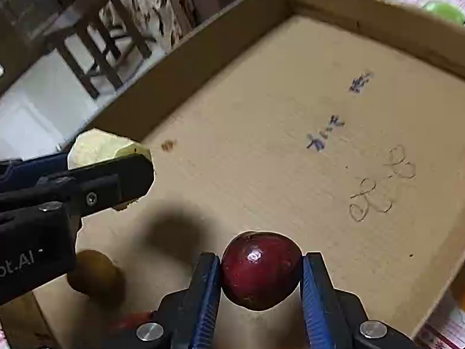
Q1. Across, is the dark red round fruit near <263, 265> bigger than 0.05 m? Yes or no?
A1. No.

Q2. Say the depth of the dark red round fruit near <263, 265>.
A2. Somewhere near 114 mm.

